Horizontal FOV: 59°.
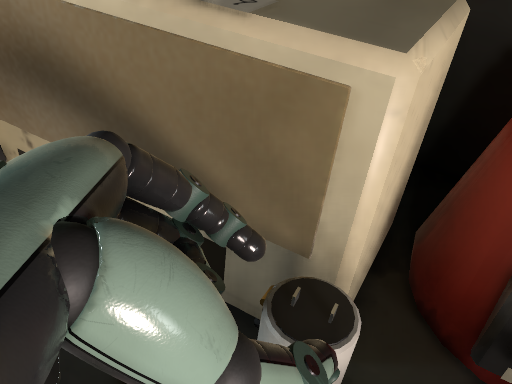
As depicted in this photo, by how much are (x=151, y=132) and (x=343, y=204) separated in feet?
0.305

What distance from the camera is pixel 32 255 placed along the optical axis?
0.067 metres

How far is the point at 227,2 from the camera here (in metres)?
0.166

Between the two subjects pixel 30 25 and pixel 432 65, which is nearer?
pixel 432 65

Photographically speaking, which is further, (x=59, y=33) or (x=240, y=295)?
(x=240, y=295)

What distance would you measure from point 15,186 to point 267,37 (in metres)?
0.105

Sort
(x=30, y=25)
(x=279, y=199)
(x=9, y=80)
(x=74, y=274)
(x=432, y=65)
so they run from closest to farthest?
(x=74, y=274)
(x=432, y=65)
(x=279, y=199)
(x=30, y=25)
(x=9, y=80)

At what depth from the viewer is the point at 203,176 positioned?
0.662ft

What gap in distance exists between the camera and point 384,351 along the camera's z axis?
240 millimetres

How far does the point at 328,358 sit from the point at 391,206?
134 mm

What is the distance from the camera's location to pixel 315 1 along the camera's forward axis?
0.183 m

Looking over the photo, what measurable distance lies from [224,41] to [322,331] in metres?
0.109

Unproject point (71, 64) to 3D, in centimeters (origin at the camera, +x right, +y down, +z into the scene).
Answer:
(-8.6, -5.9, 20.9)

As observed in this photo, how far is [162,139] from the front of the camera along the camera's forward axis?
20.3 centimetres

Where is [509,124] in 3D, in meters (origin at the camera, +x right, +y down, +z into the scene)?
(0.130, -0.035, 0.230)

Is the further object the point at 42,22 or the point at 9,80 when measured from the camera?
the point at 9,80

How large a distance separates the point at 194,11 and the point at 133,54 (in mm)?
36

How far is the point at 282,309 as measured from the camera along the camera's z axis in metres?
0.161

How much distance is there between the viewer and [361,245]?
0.185 metres

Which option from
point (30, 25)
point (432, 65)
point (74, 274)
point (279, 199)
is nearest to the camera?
point (74, 274)

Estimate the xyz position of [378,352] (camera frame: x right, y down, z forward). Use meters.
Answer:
(0.065, 0.086, 0.240)

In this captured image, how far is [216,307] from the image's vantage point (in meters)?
0.087

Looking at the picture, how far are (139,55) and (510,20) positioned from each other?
270mm
